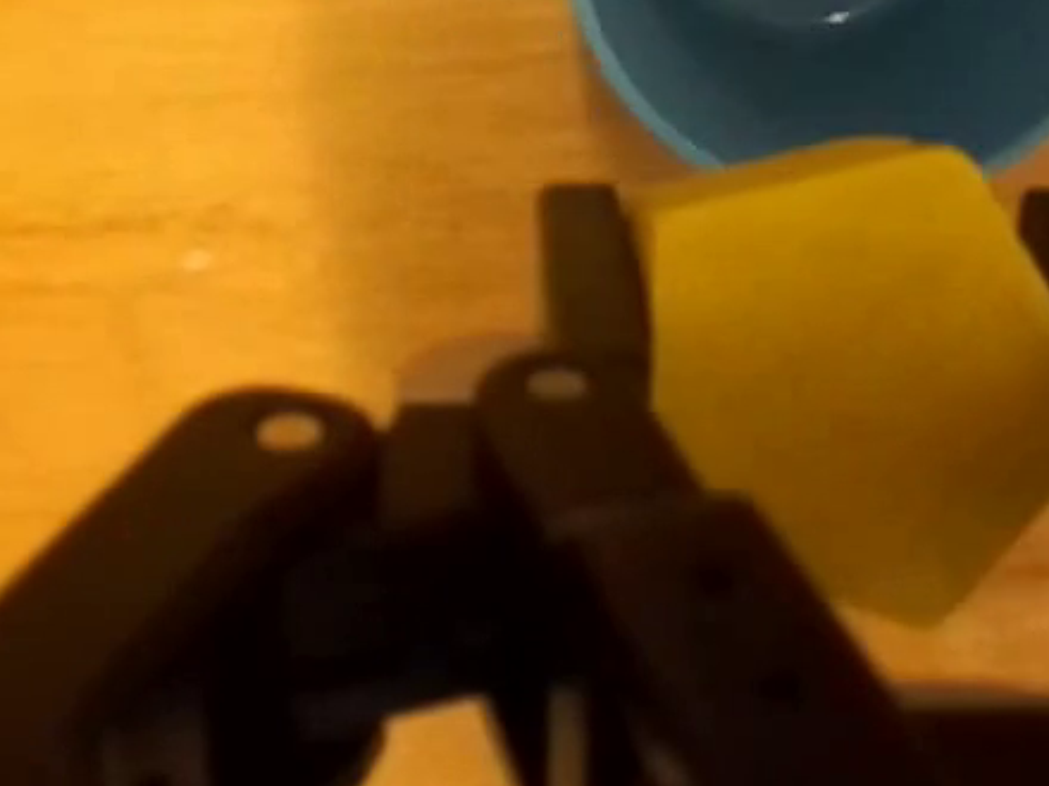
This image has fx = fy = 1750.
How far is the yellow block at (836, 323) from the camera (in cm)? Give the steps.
Physical size ≈ 3.9 cm
Endpoints: (743, 167), (986, 572)
Apparent size = √((986 − 743)² + (572 − 167)²) = 472 px
Distance = focal length × physical size / apparent size = 1750 × 3.9 / 472 = 14.5 cm
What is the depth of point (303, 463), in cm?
11.3
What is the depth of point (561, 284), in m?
0.143
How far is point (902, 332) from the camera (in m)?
0.143
